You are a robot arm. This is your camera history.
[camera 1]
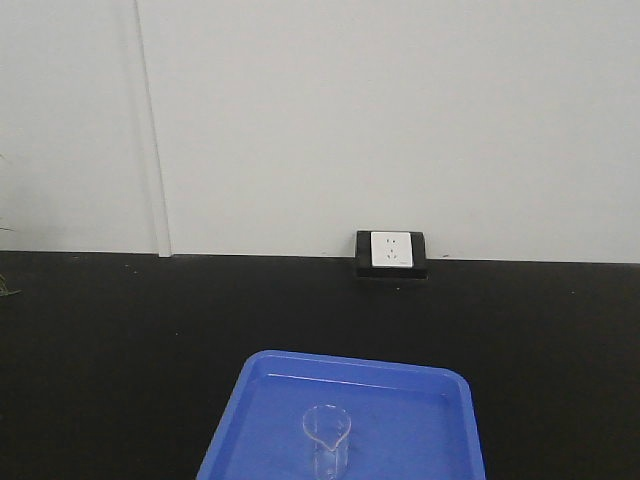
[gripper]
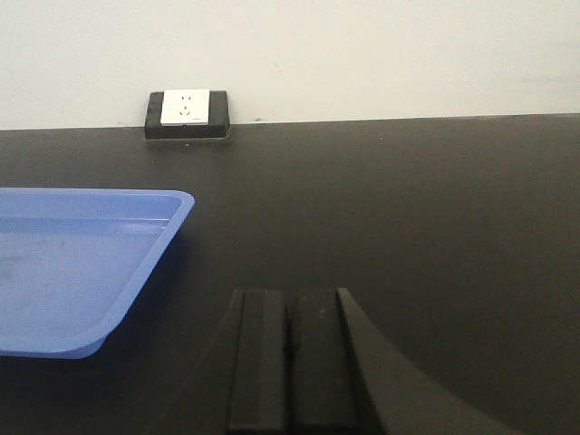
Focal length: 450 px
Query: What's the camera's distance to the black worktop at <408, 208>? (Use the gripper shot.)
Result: 549 millimetres
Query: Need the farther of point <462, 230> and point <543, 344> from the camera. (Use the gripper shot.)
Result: Point <462, 230>
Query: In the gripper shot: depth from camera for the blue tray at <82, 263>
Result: 460 millimetres
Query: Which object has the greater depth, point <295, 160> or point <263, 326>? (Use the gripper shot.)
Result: Point <295, 160>
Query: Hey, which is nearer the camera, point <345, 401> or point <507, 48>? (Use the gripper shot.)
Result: Point <345, 401>
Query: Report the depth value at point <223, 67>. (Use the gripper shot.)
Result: 839 millimetres
